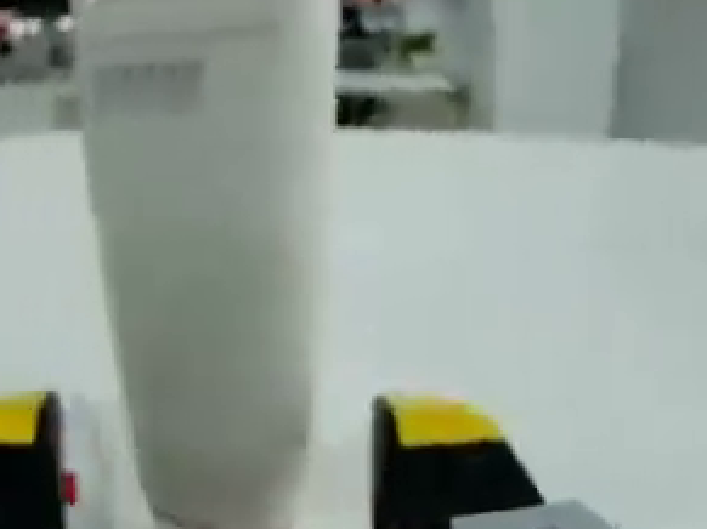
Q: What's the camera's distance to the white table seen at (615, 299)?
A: Approx. 35.0 cm.
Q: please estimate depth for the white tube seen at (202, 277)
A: Approx. 11.1 cm.
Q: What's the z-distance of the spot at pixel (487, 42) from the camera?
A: Approx. 250.1 cm.
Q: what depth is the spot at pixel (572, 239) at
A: Approx. 45.6 cm.
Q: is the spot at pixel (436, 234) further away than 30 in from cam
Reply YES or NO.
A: NO.
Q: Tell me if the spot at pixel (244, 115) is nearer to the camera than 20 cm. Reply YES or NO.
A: YES.
